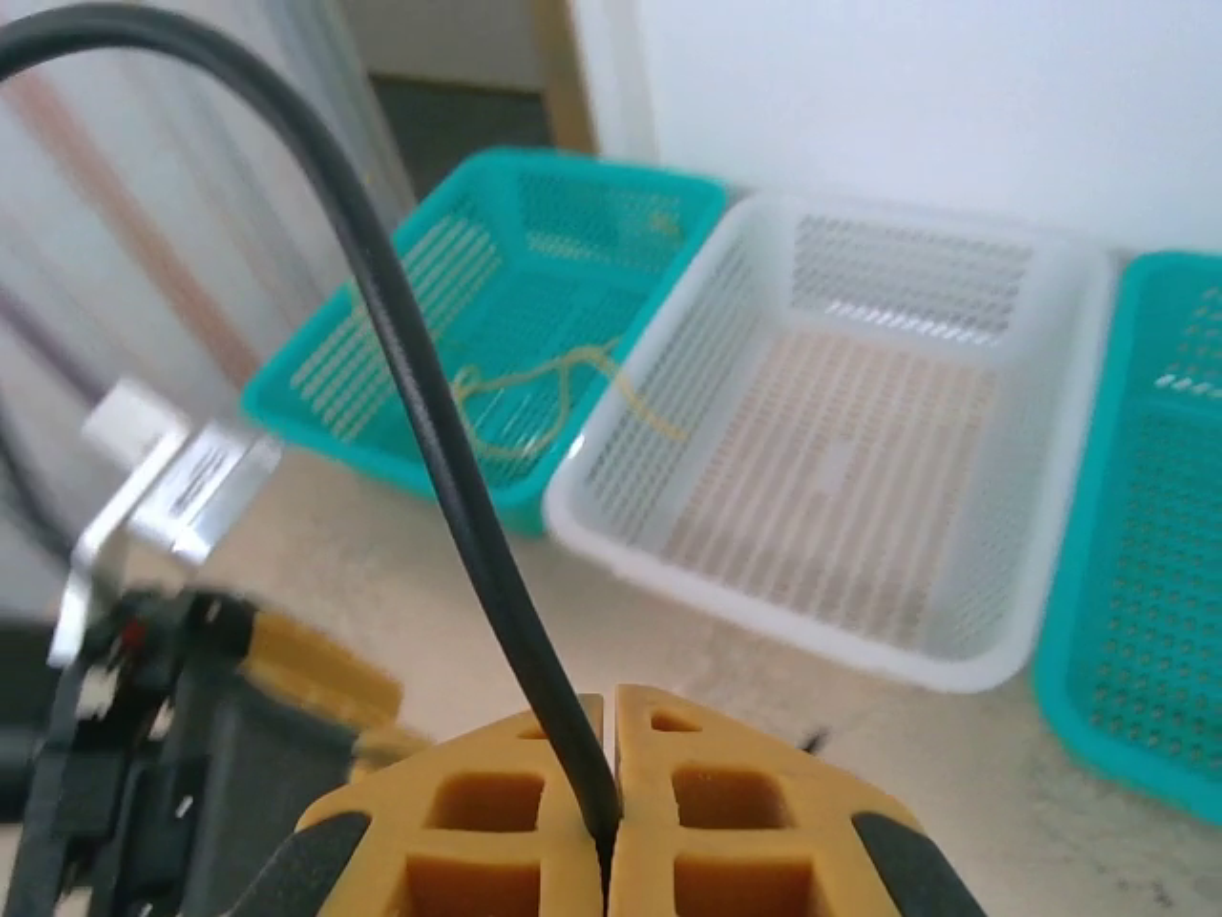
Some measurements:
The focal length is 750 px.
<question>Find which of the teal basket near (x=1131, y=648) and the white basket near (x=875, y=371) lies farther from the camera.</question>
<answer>The white basket.</answer>
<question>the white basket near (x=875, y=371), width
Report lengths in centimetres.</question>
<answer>26.6 centimetres, roughly.</answer>
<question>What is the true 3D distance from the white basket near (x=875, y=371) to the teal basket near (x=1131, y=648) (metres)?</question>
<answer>That's roughly 0.254 metres.</answer>
